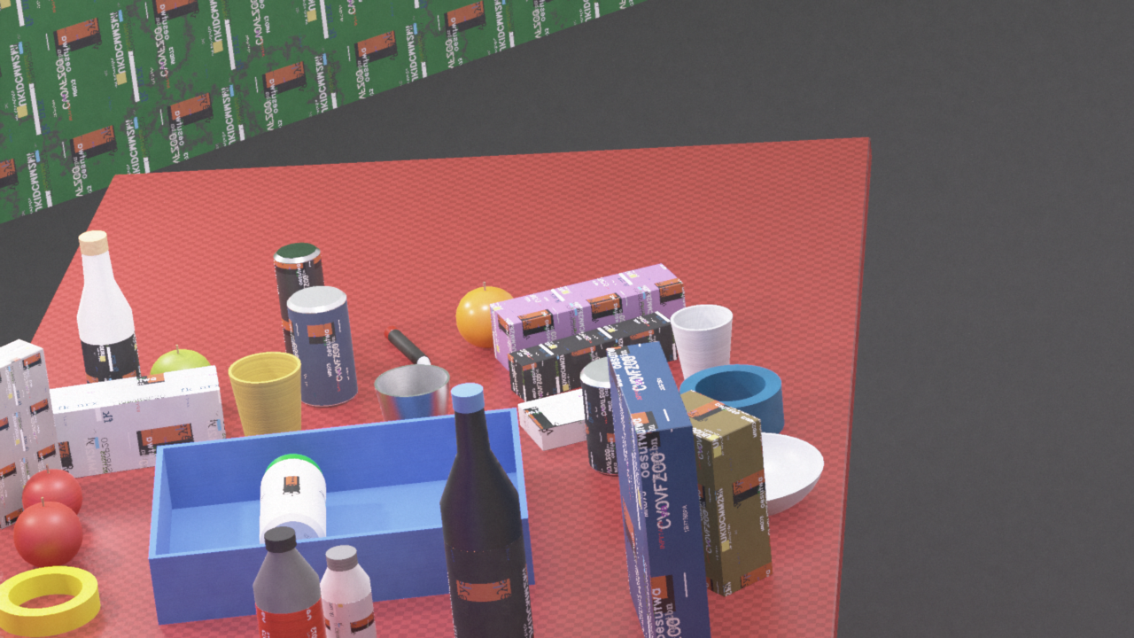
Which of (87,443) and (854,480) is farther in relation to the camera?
(854,480)

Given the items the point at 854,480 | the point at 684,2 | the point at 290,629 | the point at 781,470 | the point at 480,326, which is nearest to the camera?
the point at 290,629

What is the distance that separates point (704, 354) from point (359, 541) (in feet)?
1.83

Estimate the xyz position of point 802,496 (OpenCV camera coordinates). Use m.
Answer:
(0.240, 0.181, 4.259)

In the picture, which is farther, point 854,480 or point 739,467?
point 854,480

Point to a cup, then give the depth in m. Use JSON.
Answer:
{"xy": [702, 337], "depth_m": 4.539}

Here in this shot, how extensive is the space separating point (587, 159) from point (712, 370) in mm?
774

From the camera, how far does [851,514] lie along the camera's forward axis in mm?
5828

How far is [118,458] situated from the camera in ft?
14.82

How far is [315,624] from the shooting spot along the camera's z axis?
13.080 feet

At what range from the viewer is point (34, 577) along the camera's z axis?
13.981 feet

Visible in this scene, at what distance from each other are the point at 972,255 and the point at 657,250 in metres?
1.75

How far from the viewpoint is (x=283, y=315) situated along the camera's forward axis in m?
4.71

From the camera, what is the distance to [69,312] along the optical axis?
16.187 feet

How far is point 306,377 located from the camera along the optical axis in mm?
4611

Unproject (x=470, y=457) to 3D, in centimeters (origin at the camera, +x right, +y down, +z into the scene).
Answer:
(-9.0, 13.0, 392.8)

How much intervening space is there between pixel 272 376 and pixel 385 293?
407mm

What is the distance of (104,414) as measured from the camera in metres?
4.49
